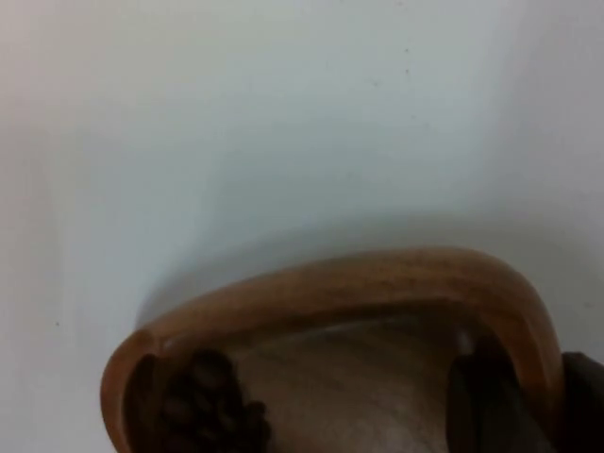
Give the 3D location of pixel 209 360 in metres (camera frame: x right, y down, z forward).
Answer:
(-0.021, 0.026, 0.130)

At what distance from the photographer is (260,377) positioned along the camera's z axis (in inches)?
5.16

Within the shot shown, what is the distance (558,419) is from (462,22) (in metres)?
0.083

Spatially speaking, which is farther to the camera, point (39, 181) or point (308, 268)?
point (39, 181)

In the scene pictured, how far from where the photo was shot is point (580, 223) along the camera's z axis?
0.122 metres

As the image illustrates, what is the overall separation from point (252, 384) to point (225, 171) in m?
0.050

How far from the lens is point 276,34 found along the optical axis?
0.133 meters

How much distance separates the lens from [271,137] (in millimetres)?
135

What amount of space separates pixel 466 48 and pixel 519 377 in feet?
0.227

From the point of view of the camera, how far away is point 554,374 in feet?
0.349

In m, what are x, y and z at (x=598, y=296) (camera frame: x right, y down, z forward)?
(0.063, 0.011, 0.123)

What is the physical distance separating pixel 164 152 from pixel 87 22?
37 millimetres

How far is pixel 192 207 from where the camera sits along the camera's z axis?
0.140 m

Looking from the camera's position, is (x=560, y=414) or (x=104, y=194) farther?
(x=104, y=194)

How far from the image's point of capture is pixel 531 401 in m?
0.104

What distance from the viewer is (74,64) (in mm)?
143

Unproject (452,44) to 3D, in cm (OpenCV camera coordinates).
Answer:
(3.3, -4.3, 12.5)

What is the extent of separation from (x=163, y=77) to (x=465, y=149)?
0.239ft

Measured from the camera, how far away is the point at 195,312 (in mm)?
124

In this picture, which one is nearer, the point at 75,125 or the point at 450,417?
the point at 450,417

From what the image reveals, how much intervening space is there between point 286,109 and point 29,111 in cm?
6.7
